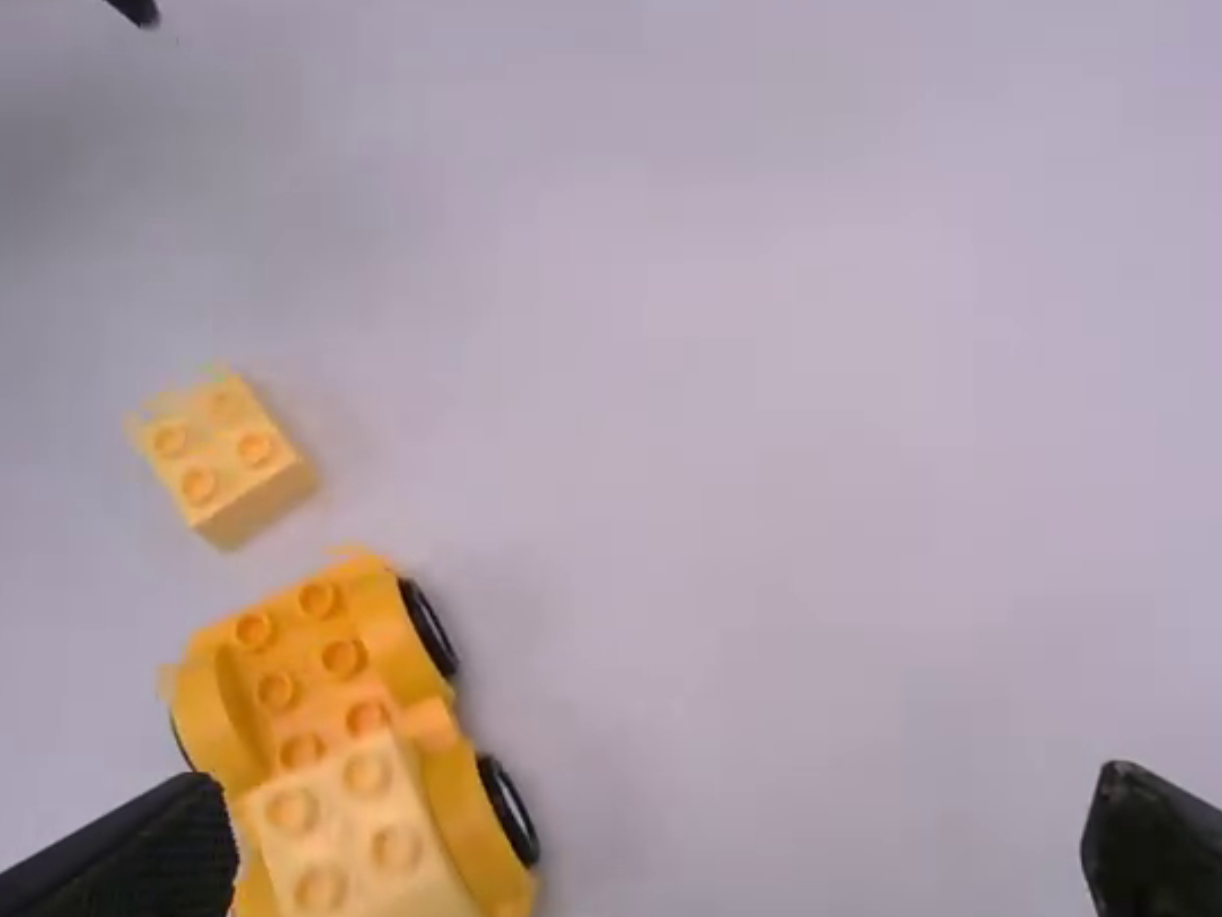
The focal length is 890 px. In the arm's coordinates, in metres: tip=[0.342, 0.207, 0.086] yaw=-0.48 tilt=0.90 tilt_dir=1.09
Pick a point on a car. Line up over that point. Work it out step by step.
Car: at (297, 687)
Going straight down, the gripper lands at: (664, 870)
Gap right in the picture: about -0.083 m
Gap up in the picture: about 0.038 m
Picture right, in the arm's axes = (cos(yaw), sin(yaw)) = (cos(-0.48), sin(-0.48)) = (0.887, -0.462)
Picture up, in the arm's axes = (-sin(yaw), cos(yaw)) = (0.462, 0.887)
Move = gap right * picture right + gap up * picture up = -0.083 * (0.887, -0.462) + 0.038 * (0.462, 0.887) = (-0.056, 0.072) m
Goal = tip + move = (0.342, 0.207) + (-0.056, 0.072) = (0.286, 0.279) m
Distance to move = sqrt((-0.056)^2 + 0.072^2) = 0.091 m
Lined up to begin with (within 0.02 m)? 0.091 >= 0.02, so no
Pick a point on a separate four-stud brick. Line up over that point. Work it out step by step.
Separate four-stud brick: at (222, 456)
Going straight down, the gripper lands at: (664, 870)
Gap right in the picture: about -0.113 m
Gap up in the picture: about 0.099 m
Picture right, in the arm's axes = (cos(yaw), sin(yaw)) = (cos(-0.48), sin(-0.48)) = (0.887, -0.462)
Picture up, in the arm's axes = (-sin(yaw), cos(yaw)) = (0.462, 0.887)
Move = gap right * picture right + gap up * picture up = -0.113 * (0.887, -0.462) + 0.099 * (0.462, 0.887) = (-0.054, 0.140) m
Goal = tip + move = (0.342, 0.207) + (-0.054, 0.140) = (0.288, 0.347) m
Distance to move = sqrt((-0.054)^2 + 0.140^2) = 0.150 m
Lined up to begin with (within 0.02 m)? 0.150 >= 0.02, so no
